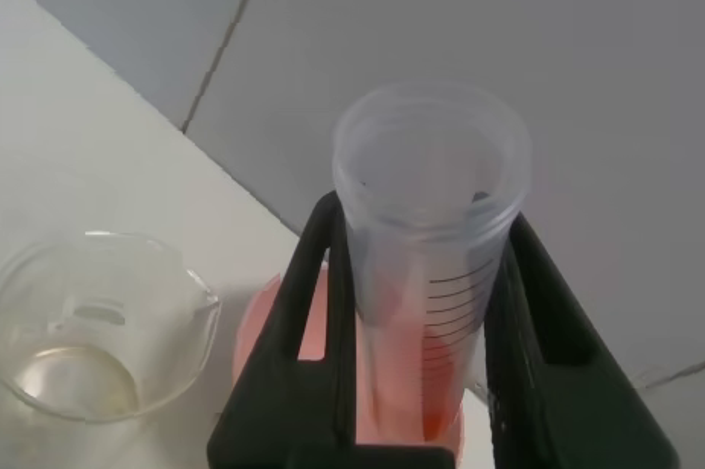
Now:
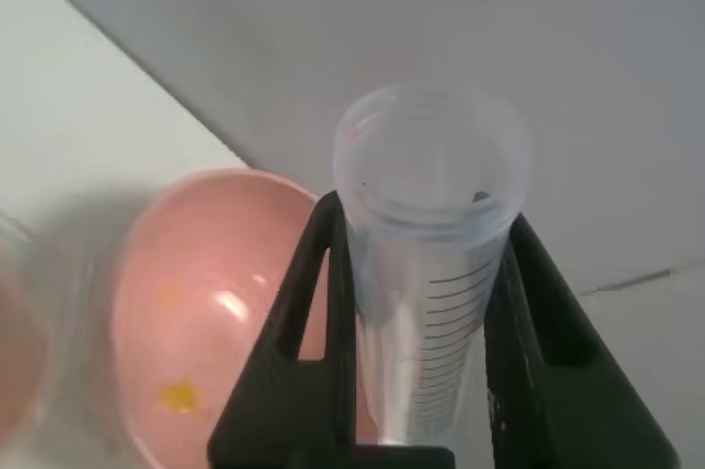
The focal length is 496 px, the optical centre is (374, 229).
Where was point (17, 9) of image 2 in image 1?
[194, 187]
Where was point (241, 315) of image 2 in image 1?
hidden
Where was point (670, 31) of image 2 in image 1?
[640, 131]
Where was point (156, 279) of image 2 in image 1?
hidden
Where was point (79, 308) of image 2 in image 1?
[219, 378]
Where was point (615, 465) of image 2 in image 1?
on the gripper
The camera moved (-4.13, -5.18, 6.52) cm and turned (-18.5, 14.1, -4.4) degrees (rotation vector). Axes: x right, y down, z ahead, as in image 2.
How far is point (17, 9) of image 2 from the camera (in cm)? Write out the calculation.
Same point in image 1: (194, 187)
Lens distortion: small
Corrected for the turn = (194, 187) rotated by (18.5, -14.1, 4.4) degrees = (22, -28)
Shift in y = -28 - 9 = -37 px
Pixels from centre = -28 - 229 = -257 px
Depth = (focal length × move down - pixels from centre × move ahead) / shift = (496 × (-5.18) - (-257) × 6.52) / (-37) = (-2569.28 - (-1675.64)) / (-37) = -893.64 / (-37) = 24.2 cm
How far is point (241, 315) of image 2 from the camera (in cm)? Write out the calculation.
Same point in image 1: hidden, so can't triangulate
Depth by eye ≈ 25.6 cm
